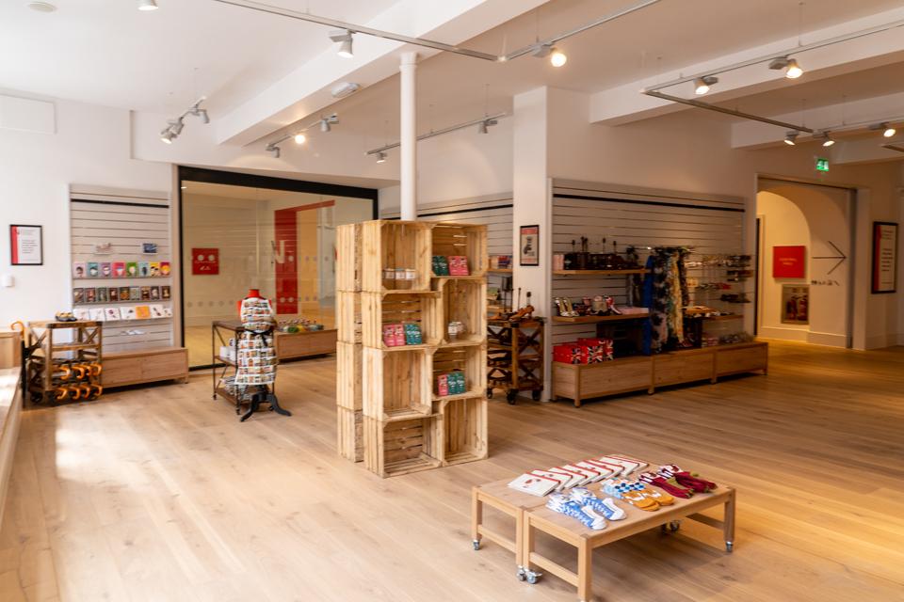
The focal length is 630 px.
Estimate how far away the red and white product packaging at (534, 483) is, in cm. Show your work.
Edges: (512, 480), (556, 490)
True size ≈ 25.8 cm
Size in pixels = √((556 − 512)² + (490 − 480)²) = 45 px
Distance = focal length × true size / size in pixels = 630 × 25.8 / 45 = 361.2 cm
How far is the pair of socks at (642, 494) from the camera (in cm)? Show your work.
Edges: (604, 481), (668, 506)
True size ≈ 37.7 cm
Size in pixels = √((668 − 604)² + (506 − 481)²) = 69 px
Distance = focal length × true size / size in pixels = 630 × 37.7 / 69 = 344.2 cm
